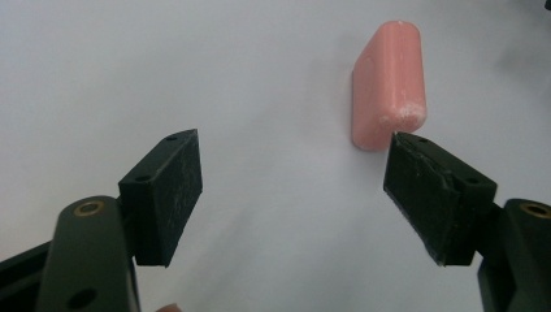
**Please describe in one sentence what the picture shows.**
The picture shows the two dark jaws of an open gripper above a pale surface, on which a pink block with rounded edges is visible toward the upper right.

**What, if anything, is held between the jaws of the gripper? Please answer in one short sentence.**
The gripper is not holding anything.

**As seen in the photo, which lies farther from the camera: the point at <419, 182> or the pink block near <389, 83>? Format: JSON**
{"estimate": "pink block near <389, 83>"}

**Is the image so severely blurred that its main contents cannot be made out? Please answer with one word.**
No

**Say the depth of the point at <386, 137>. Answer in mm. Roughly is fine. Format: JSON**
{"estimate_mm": 180}

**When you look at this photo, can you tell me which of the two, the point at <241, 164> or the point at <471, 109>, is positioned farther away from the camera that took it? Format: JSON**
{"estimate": "point at <471, 109>"}

